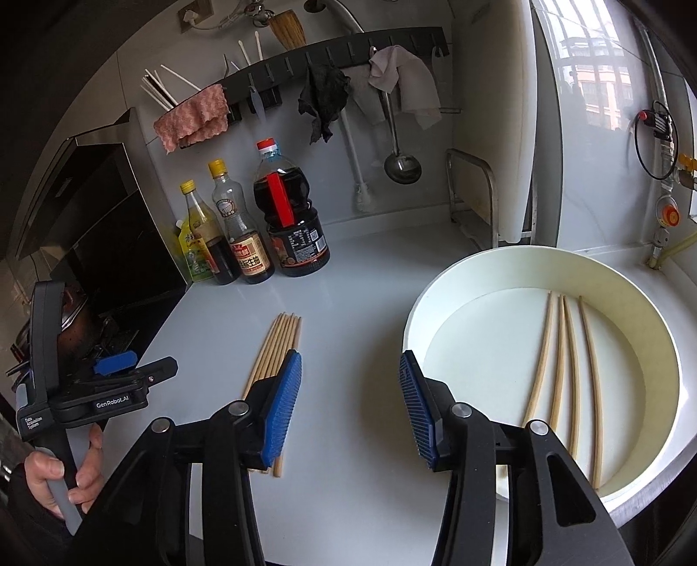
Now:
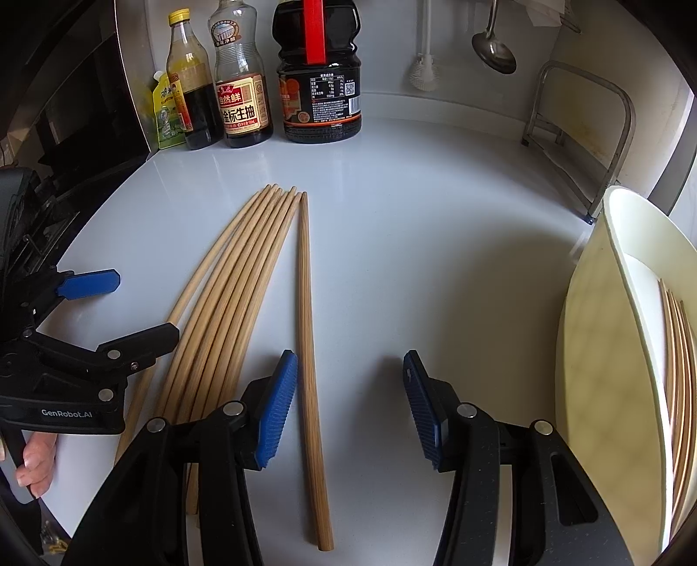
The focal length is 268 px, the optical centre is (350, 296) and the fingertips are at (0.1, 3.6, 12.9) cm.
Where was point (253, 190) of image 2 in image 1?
[272, 319]
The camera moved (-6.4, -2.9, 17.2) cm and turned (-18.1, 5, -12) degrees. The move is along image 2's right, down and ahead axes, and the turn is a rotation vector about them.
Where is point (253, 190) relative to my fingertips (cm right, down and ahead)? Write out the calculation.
Match in image 1: (272, 319)
Lens distortion: too large to triangulate
Estimated depth ≈ 22.7 cm
Right of the camera ≈ -9.1 cm
Down from the camera ≈ -10.0 cm
From the fingertips = (right, down, depth) − fingertips = (-9.1, -10.0, 22.7) − (0.1, 3.6, 12.9) = (-9.2, -13.6, 9.8) cm
Between the fingers? no
